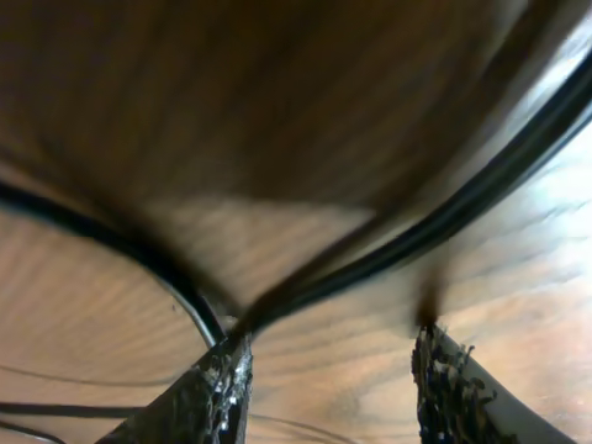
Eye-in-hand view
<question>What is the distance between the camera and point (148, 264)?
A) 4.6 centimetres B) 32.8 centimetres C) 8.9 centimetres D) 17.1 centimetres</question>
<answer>C</answer>
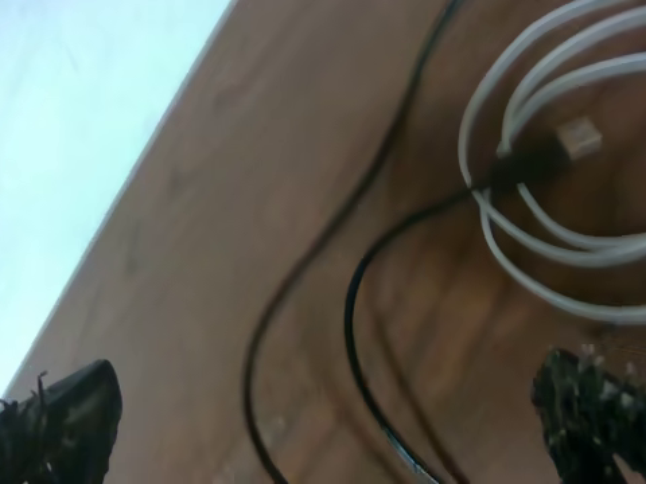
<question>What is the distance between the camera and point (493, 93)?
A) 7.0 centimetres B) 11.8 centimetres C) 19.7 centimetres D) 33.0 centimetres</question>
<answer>C</answer>
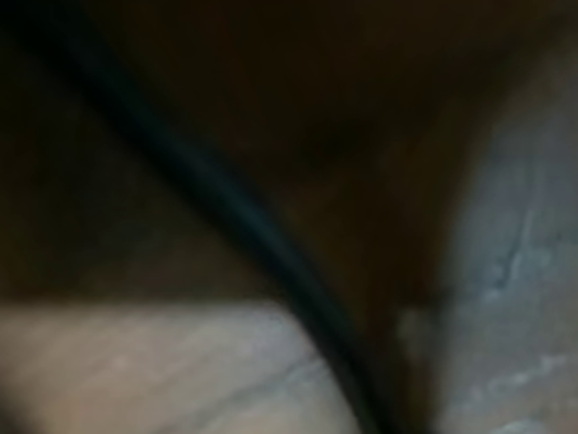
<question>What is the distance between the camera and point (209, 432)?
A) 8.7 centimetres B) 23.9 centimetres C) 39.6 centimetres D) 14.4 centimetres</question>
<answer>A</answer>
